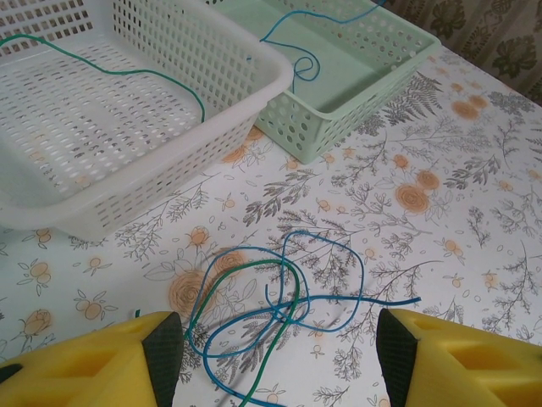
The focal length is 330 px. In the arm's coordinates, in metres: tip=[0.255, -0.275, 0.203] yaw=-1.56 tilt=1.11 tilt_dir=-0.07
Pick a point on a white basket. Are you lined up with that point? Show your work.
White basket: at (96, 144)
Where the gripper would land if lowered vertically: (241, 401)
Error right in the picture ~ -0.167 m
Error up in the picture ~ 0.232 m
Picture right, in the arm's axes = (cos(yaw), sin(yaw)) = (cos(-1.56), sin(-1.56)) = (0.011, -1.000)
Picture up, in the arm's axes = (-sin(yaw), cos(yaw)) = (1.000, 0.011)
Move = error right * picture right + error up * picture up = -0.167 * (0.011, -1.000) + 0.232 * (1.000, 0.011) = (0.230, 0.170) m
Goal = tip + move = (0.255, -0.275) + (0.230, 0.170) = (0.485, -0.105) m
Distance to move = sqrt(0.230**2 + 0.170**2) = 0.286 m
Lined up (within 0.02 m)? 0.286 >= 0.02, so no
